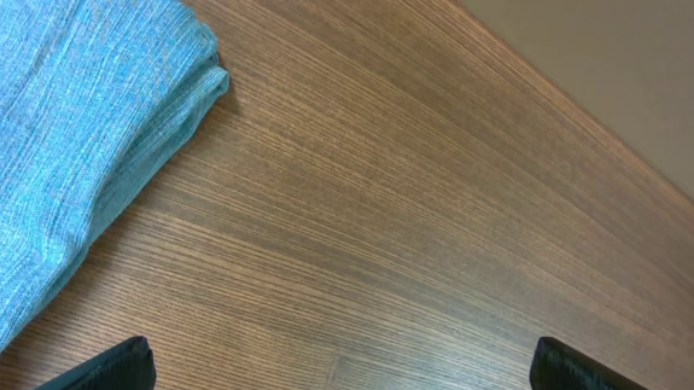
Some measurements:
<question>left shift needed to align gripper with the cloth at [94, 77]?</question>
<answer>yes</answer>
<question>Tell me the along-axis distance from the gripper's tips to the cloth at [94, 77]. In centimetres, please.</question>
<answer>approximately 10.5 cm</answer>
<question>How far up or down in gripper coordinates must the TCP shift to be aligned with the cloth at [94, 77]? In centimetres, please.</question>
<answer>5.3 cm up</answer>
